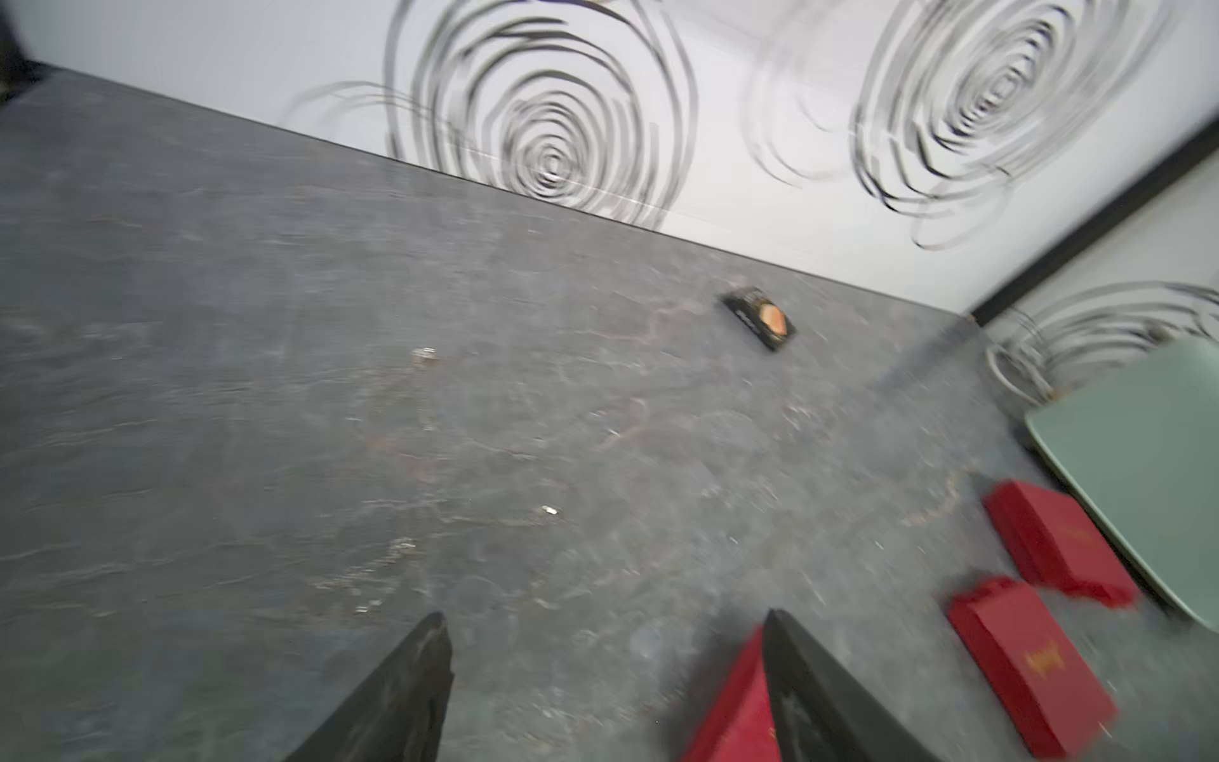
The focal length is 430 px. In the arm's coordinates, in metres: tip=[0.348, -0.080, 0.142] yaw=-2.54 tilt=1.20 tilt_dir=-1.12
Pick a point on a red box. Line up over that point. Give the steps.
Red box: at (1039, 675)
Spot straight below the gripper: (493, 701)
Offset right in the image ≈ 0.362 m
Offset up in the image ≈ 0.023 m
Image right, in the arm's axes = (cos(yaw), sin(yaw)) = (cos(-2.54), sin(-2.54)) = (-0.824, -0.566)
Image up, in the arm's axes = (-sin(yaw), cos(yaw)) = (0.566, -0.824)
Move = offset right × image right + offset up × image up = 0.362 × (-0.824, -0.566) + 0.023 × (0.566, -0.824) = (-0.285, -0.224) m
Target = tip + move = (0.348, -0.080) + (-0.285, -0.224) = (0.063, -0.304) m
Distance to move = √((-0.285)² + (-0.224)²) = 0.362 m
Lined up before moving (within 0.02 m)? 0.362 ≥ 0.02, so no
